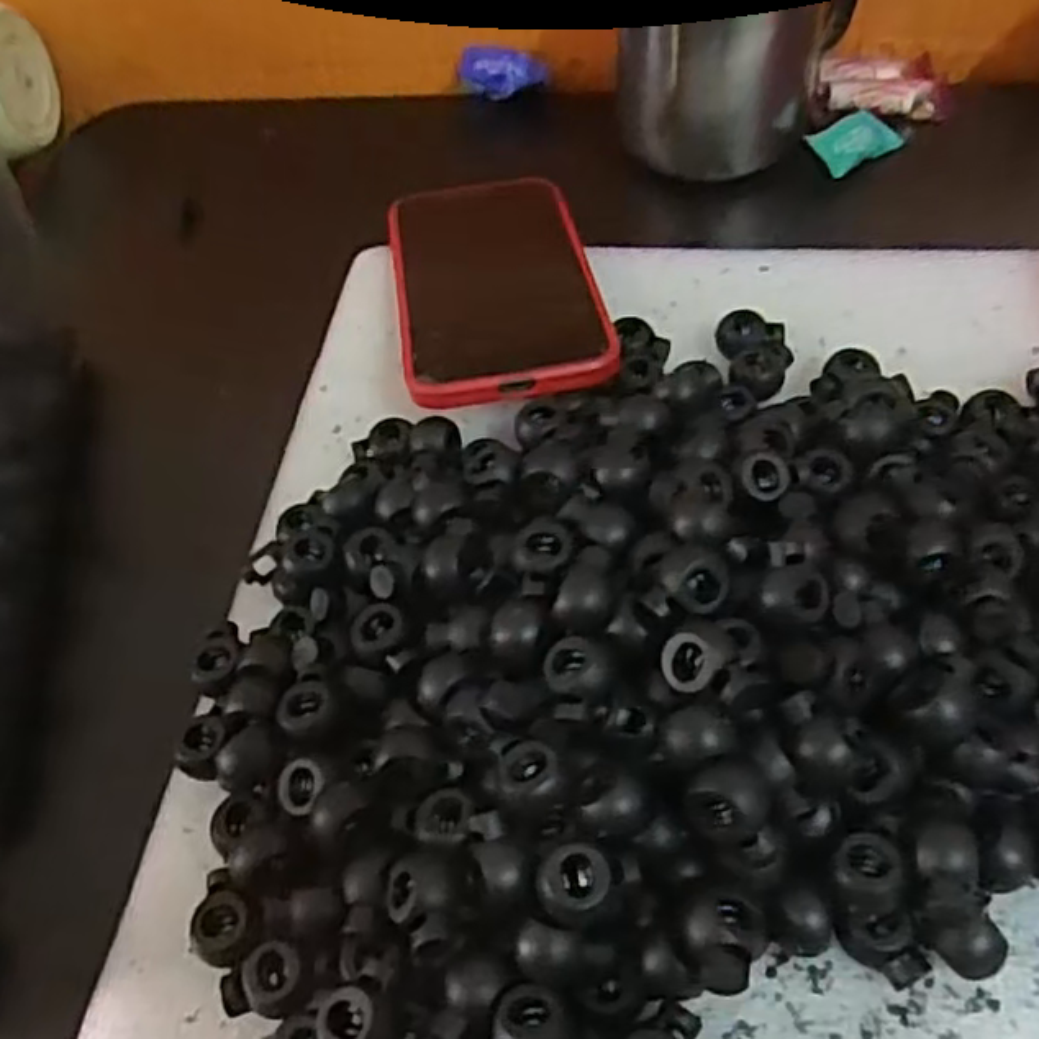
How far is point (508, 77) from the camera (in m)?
0.456
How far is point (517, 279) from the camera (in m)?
0.363
